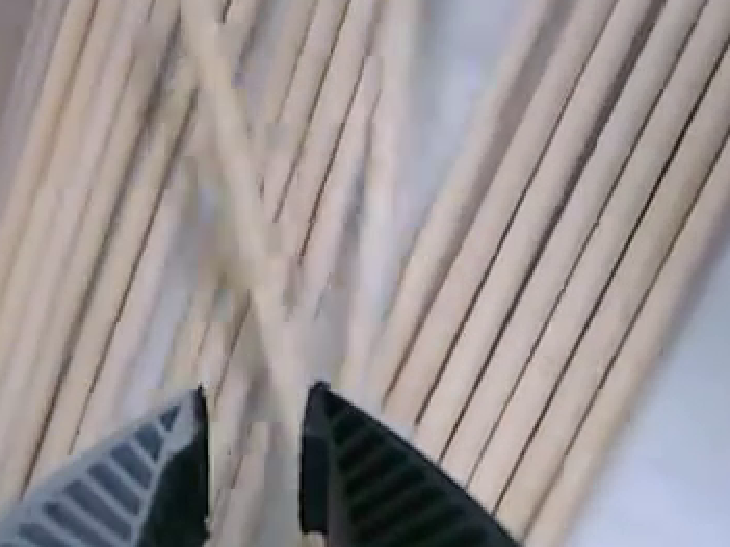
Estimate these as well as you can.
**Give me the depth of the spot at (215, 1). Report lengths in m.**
0.166 meters.

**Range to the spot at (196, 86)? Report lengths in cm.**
16.8 centimeters.

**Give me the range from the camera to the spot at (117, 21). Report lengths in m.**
0.169 meters.

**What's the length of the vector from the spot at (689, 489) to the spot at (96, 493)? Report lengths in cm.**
9.6 centimeters.

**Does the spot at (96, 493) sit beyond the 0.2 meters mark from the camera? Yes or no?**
No.

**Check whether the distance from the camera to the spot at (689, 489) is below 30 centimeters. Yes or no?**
Yes.

